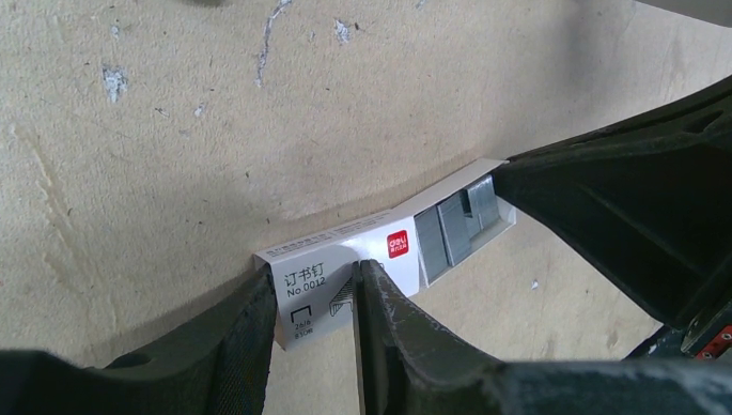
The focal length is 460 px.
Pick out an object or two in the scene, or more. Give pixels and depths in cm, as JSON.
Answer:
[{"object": "staple box", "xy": [346, 247], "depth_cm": 14.7}]

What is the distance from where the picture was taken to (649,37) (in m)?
0.260

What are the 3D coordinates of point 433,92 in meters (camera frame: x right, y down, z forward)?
(0.026, -0.044, 0.175)

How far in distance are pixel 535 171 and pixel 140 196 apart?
133 millimetres

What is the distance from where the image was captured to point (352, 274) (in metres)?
0.150

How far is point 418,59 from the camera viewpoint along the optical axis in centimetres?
16.8

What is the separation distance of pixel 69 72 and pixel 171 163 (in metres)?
0.033

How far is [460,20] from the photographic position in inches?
6.94

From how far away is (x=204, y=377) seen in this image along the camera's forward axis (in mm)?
68

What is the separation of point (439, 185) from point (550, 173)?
4.1 cm

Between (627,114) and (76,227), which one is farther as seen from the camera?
(627,114)

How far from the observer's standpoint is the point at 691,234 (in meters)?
0.141

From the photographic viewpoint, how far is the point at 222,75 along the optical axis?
0.128 m

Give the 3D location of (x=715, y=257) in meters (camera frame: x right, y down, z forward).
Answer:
(0.101, 0.014, 0.136)

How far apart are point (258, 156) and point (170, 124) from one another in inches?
1.08

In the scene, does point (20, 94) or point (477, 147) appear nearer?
point (20, 94)

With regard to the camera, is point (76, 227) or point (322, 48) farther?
point (322, 48)

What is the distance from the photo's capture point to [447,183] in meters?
0.183
